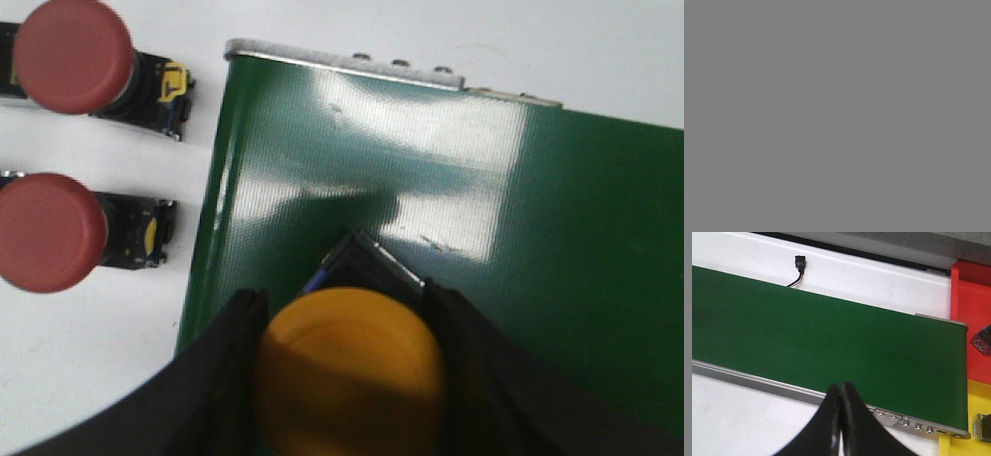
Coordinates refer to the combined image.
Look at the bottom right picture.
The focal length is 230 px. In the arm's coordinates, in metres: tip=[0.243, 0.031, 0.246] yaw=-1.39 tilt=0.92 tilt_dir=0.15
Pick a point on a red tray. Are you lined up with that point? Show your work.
Red tray: at (971, 316)
Spot straight below the gripper: (841, 446)
Offset right in the picture: about 0.245 m
Offset up in the picture: about 0.226 m
Picture right, in the arm's axes = (cos(yaw), sin(yaw)) = (cos(-1.39), sin(-1.39)) = (0.180, -0.984)
Picture up, in the arm's axes = (-sin(yaw), cos(yaw)) = (0.984, 0.180)
Move = offset right * picture right + offset up * picture up = 0.245 * (0.180, -0.984) + 0.226 * (0.984, 0.180) = (0.266, -0.200) m
New position = tip + move = (0.243, 0.031) + (0.266, -0.200) = (0.509, -0.169) m
Distance to move = sqrt(0.266^2 + (-0.200)^2) = 0.333 m
Lined up (within 0.02 m)? 0.333 >= 0.02, so no
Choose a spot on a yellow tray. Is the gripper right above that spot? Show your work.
Yellow tray: at (975, 403)
Spot straight below the gripper: (841, 446)
Offset right in the picture: about 0.205 m
Offset up in the picture: about 0.067 m
Picture right, in the arm's axes = (cos(yaw), sin(yaw)) = (cos(-1.39), sin(-1.39)) = (0.180, -0.984)
Picture up, in the arm's axes = (-sin(yaw), cos(yaw)) = (0.984, 0.180)
Move = offset right * picture right + offset up * picture up = 0.205 * (0.180, -0.984) + 0.067 * (0.984, 0.180) = (0.103, -0.190) m
New position = tip + move = (0.243, 0.031) + (0.103, -0.190) = (0.346, -0.159) m
Distance to move = sqrt(0.103^2 + (-0.190)^2) = 0.216 m
Lined up (within 0.02 m)? 0.216 >= 0.02, so no
